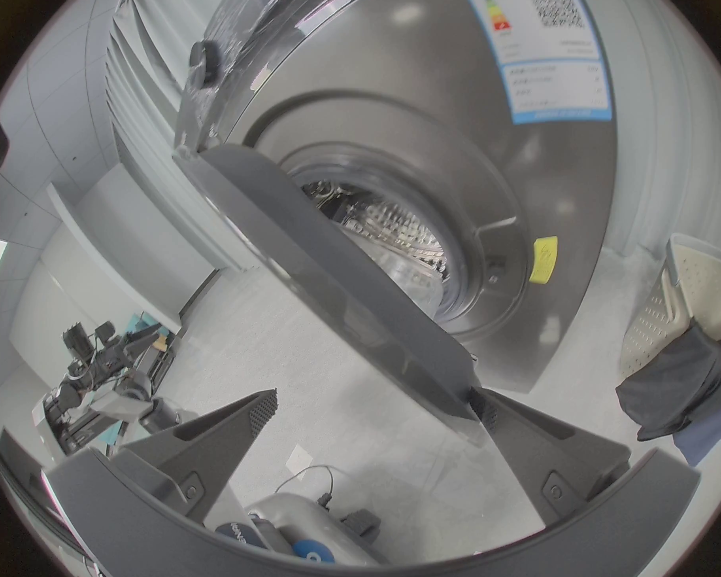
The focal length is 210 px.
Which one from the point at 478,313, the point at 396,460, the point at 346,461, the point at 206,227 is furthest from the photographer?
the point at 206,227

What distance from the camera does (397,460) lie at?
461mm

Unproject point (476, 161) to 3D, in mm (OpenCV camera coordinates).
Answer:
(80, -89, 117)

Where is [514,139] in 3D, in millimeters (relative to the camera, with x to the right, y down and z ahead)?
(95, -93, 90)

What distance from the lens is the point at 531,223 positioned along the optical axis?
12.6 centimetres

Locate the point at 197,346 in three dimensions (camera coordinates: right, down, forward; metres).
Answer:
(-1.632, 0.577, 1.711)

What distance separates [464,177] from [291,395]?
93.5 centimetres

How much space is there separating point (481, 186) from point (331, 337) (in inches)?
34.21

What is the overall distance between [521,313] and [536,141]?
0.622ft

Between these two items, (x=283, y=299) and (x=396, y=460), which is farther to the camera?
(x=283, y=299)

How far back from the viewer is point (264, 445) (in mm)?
677

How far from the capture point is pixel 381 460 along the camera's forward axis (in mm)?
480

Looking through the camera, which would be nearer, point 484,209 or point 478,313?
point 484,209

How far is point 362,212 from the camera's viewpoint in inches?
23.72

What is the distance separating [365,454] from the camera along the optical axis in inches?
20.12

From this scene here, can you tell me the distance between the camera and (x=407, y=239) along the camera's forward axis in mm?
558

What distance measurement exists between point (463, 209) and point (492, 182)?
0.118ft

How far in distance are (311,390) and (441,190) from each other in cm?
82.7

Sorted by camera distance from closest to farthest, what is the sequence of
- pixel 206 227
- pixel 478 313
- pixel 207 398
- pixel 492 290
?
pixel 492 290 → pixel 478 313 → pixel 207 398 → pixel 206 227

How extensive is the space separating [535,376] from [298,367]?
876 millimetres

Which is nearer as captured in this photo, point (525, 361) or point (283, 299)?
point (525, 361)

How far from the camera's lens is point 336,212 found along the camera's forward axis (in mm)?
578

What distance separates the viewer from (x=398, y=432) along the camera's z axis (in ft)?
1.69
